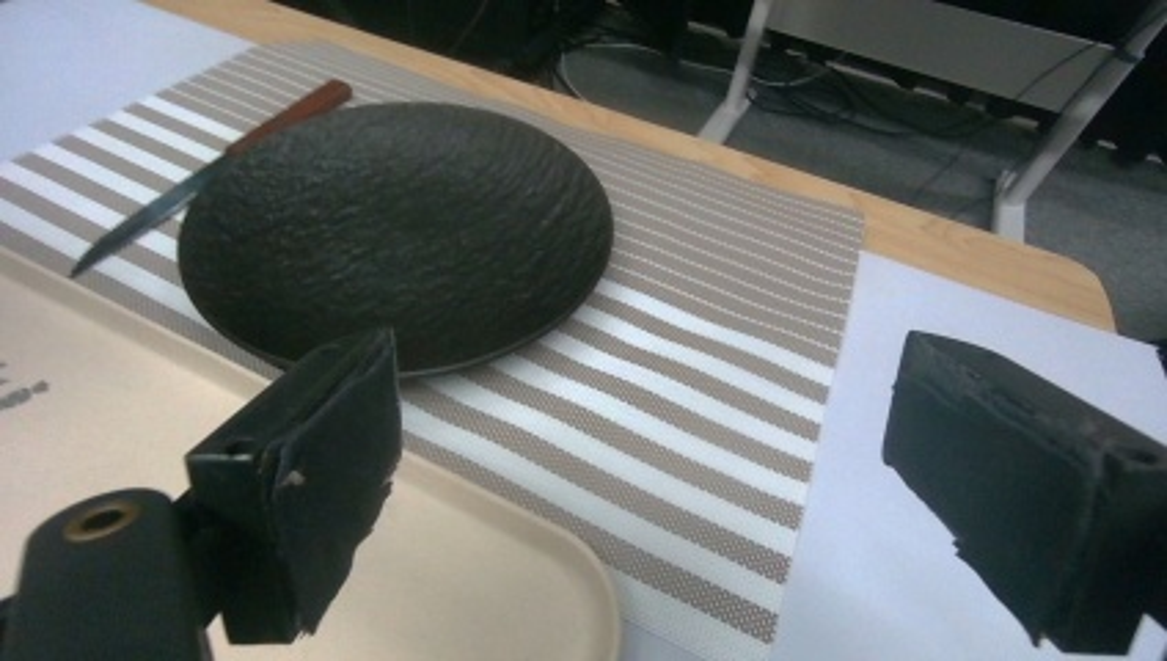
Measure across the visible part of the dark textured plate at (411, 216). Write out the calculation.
Real span ≈ 20.3 cm
Edges: (180, 239), (612, 239)
Span in the image = 612 − 180 = 432 px
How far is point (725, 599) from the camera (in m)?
0.215
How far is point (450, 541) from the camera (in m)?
0.216
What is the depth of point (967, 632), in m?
0.215
